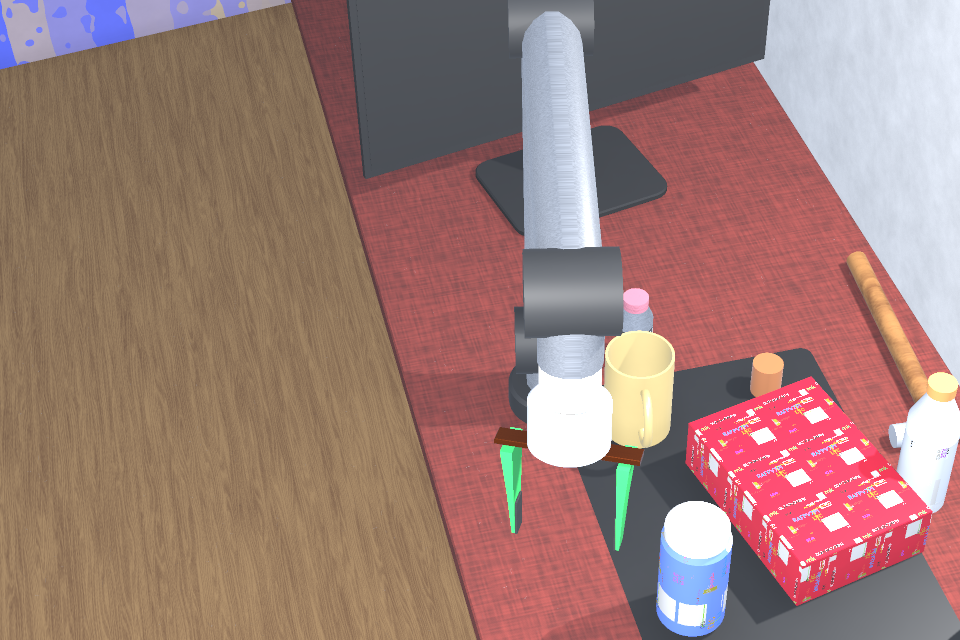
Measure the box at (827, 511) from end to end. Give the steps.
True size ≈ 23.2 cm
Endpoints: (743, 402), (874, 571)
Size in pixels = √((874 - 743)² + (571 - 402)²) = 214 px
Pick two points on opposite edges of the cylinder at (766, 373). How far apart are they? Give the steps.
True size ≈ 4.6 cm
Endpoints: (764, 393), (769, 353)
Size in pixels = √((769 - 764)² + (393 - 353)²) = 40 px
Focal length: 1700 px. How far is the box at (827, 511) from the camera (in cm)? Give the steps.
Distance from the camera = focal length · true size / size in pixels = 1700 · 23.2 / 214 = 184.3 cm
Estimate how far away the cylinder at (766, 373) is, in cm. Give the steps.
Distance from the camera = focal length · true size / size in pixels = 1700 · 4.6 / 40 = 195.5 cm
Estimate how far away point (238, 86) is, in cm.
379.3
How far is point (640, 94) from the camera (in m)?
2.220
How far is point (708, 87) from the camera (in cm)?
242.2
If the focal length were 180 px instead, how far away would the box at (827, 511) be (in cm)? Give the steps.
Distance from the camera = focal length · true size / size in pixels = 180 · 23.2 / 214 = 19.5 cm
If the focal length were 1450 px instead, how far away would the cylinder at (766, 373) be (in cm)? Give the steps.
Distance from the camera = focal length · true size / size in pixels = 1450 · 4.6 / 40 = 166.7 cm
